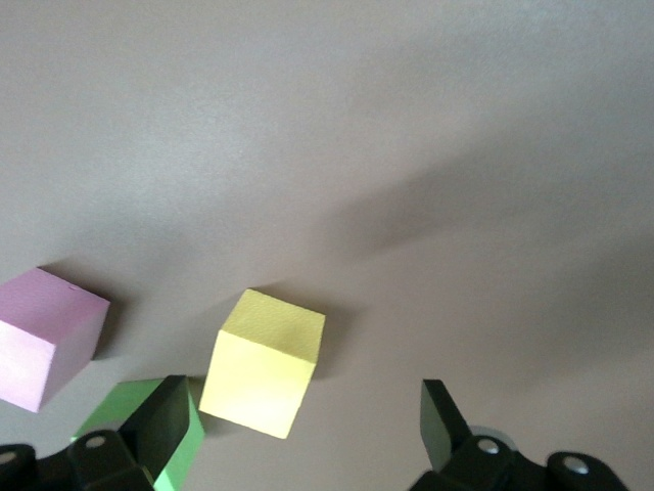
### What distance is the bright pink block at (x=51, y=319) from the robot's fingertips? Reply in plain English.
The bright pink block at (x=51, y=319) sits 19.8 cm from the gripper's fingertips.

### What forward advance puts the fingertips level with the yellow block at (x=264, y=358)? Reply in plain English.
The approach-axis offset between the TCP and the yellow block at (x=264, y=358) is 7.3 cm.

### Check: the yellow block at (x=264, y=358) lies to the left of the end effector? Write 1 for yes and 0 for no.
1

